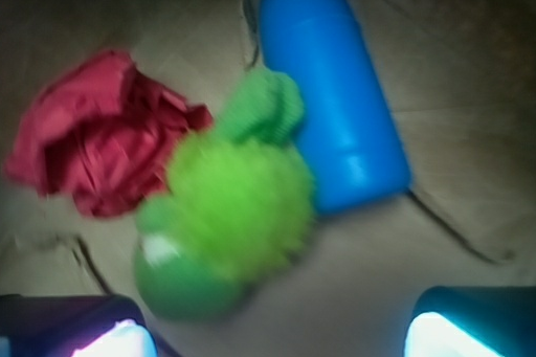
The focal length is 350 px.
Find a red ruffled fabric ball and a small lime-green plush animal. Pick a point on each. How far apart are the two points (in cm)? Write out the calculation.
Red ruffled fabric ball: at (99, 134), depth ≈ 9.3 cm
Small lime-green plush animal: at (231, 223), depth ≈ 8.7 cm
Offset across the image ≈ 4.4 cm
Depth offset = 9.3 - 8.7 = 0.6 cm
Straight-line distance = √(offset across the image² + depth offset²) = √(4.4² + 0.6²) = 4.4 cm
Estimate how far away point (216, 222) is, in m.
0.09
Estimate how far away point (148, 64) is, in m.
0.13
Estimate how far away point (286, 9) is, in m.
0.11
